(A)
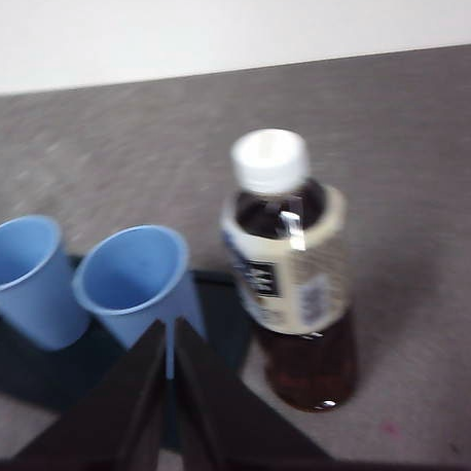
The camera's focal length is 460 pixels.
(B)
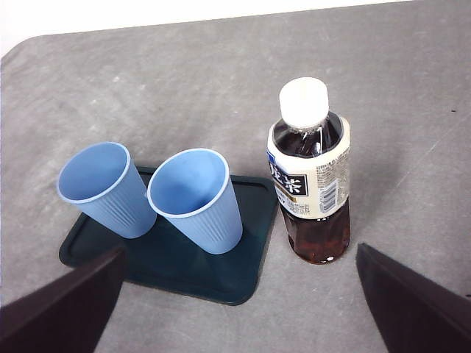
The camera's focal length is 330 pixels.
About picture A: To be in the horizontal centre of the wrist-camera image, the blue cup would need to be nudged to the right.
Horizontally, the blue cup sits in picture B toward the left.
